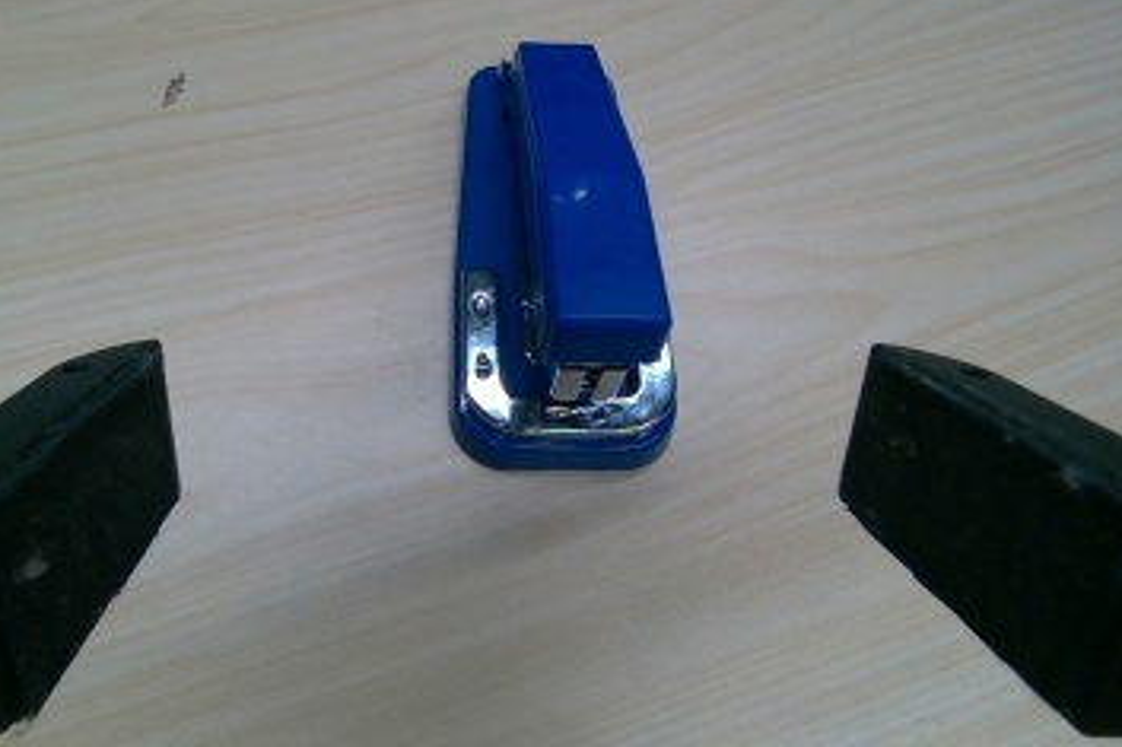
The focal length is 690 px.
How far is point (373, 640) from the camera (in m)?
0.159
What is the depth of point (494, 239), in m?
0.190
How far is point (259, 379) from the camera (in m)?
0.186
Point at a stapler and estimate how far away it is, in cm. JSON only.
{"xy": [561, 348], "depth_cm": 13.2}
